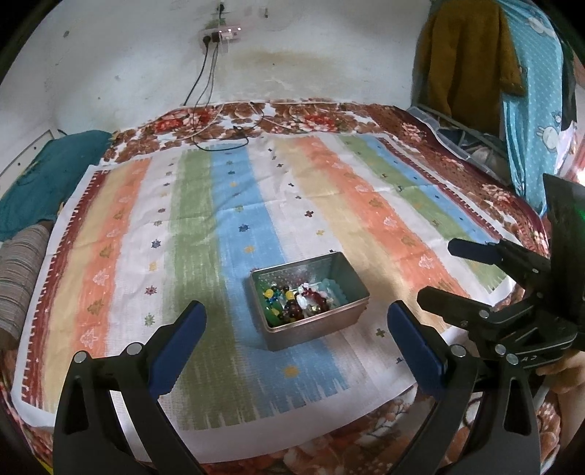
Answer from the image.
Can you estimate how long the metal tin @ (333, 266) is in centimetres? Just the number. 15.9
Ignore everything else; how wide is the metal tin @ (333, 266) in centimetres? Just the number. 10.7
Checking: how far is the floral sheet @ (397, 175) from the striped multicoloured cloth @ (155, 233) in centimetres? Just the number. 70.7
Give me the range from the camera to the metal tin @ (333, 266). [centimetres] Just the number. 33.9
